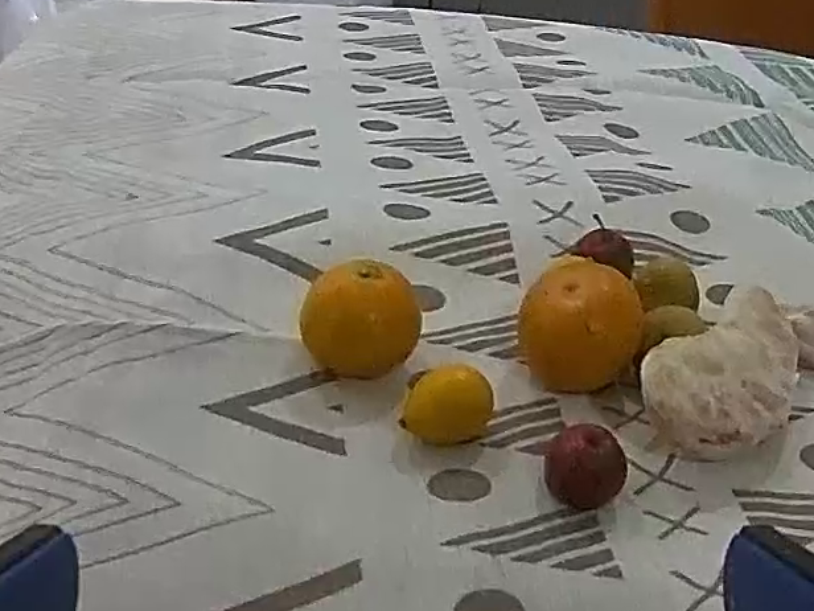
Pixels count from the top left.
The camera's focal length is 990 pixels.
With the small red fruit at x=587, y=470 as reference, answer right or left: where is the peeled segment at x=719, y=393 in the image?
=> right
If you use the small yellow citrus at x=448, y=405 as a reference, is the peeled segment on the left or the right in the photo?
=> right
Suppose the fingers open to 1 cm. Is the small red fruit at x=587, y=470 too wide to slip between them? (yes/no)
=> Yes.
